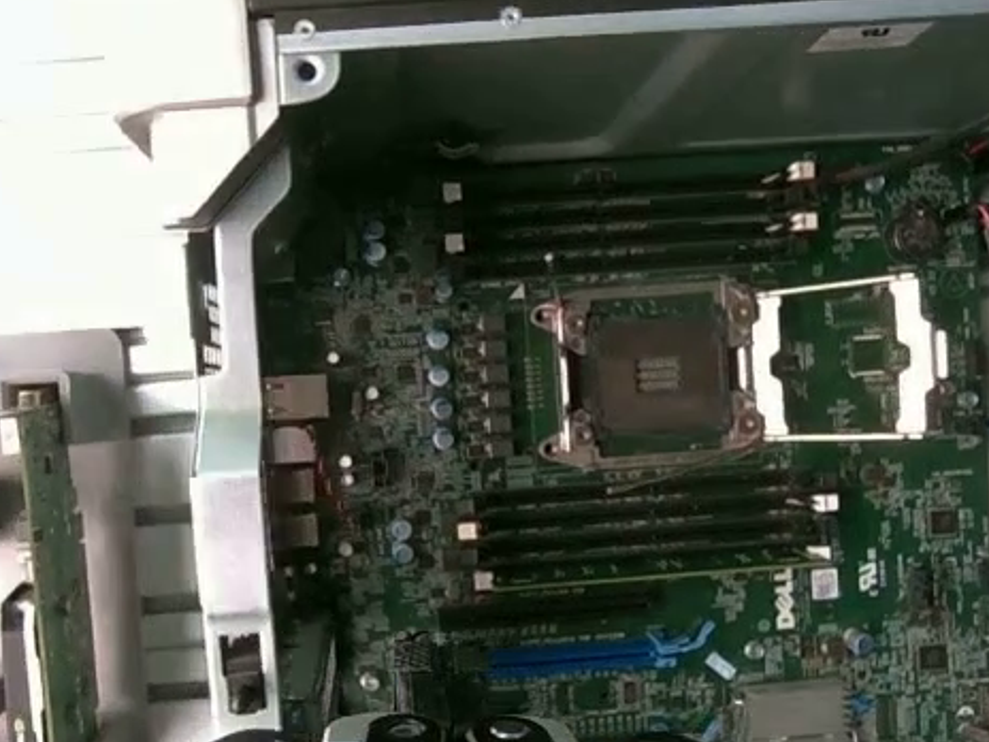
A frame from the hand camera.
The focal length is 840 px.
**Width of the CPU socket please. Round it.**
About 8cm.

